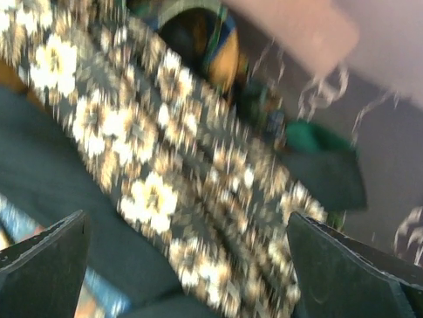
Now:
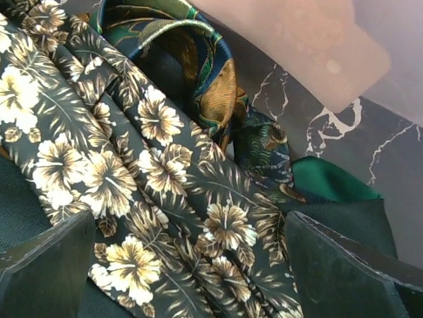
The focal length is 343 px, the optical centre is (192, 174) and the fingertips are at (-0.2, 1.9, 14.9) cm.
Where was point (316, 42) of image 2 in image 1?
[303, 18]
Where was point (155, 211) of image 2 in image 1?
[172, 157]
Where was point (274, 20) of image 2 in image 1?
[269, 1]
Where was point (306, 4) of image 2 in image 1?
out of view
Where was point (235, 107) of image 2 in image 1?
[237, 74]
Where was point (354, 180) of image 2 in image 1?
[337, 139]
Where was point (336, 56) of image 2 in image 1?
[319, 30]
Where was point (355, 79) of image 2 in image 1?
[335, 50]
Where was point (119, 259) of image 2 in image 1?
[143, 195]
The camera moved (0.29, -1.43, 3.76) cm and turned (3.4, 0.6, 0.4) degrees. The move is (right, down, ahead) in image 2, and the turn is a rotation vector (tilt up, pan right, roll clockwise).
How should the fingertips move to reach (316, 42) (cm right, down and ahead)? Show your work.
Same point in image 1: (303, 18)
Lens distortion: small
Corrected for the turn = (303, 18) rotated by (-3.4, -0.6, -0.4) degrees = (295, 42)
Disparity in x = 295 − 316 = -21 px
Pixels from centre = 295 − 192 = 103 px
Depth = (focal length × move right − pixels from centre × move ahead) ÷ disparity = (343 × 0.29 − 103 × 3.76) ÷ (-21) = (99.47 − 387.28) ÷ (-21) = -287.81 ÷ (-21) = 13.7 cm
Right of the camera = (x − centre x) × depth ÷ focal length = (316 − 192) × 13.7 ÷ 343 = 5.0 cm
Down from the camera = (y − centre y) × depth ÷ focal length = (42 − 174) × 13.7 ÷ 343 = -5.3 cm
From the fingertips = (right, down, depth) − fingertips = (5.0, -5.3, 13.7) − (-0.2, 1.9, 14.9) = (5.2, -7.2, -1.2) cm
If I closed now, would that point be between the fingertips? no
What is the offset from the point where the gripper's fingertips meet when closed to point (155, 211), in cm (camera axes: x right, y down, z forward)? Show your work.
Same point in image 1: (172, 157)
Lens distortion: small
Corrected for the turn = (172, 157) rotated by (-3.4, -0.6, -0.4) degrees = (168, 178)
Disparity in y = 178 − 211 = -33 px
Pixels from centre = 178 − 174 = 4 px
Depth = (focal length × move down − pixels from centre × move ahead) ÷ disparity = (343 × (-1.43) − 4 × 3.76) ÷ (-33) = (-490.49 − 15.04) ÷ (-33) = -505.53 ÷ (-33) = 15.3 cm
Right of the camera = (x − centre x) × depth ÷ focal length = (155 − 192) × 15.3 ÷ 343 = -1.7 cm
Down from the camera = (y − centre y) × depth ÷ focal length = (211 − 174) × 15.3 ÷ 343 = 1.7 cm
From the fingertips = (right, down, depth) − fingertips = (-1.7, 1.7, 15.3) − (-0.2, 1.9, 14.9) = (-1.5, -0.2, 0.4) cm
If I closed now, would that point be between the fingertips? yes
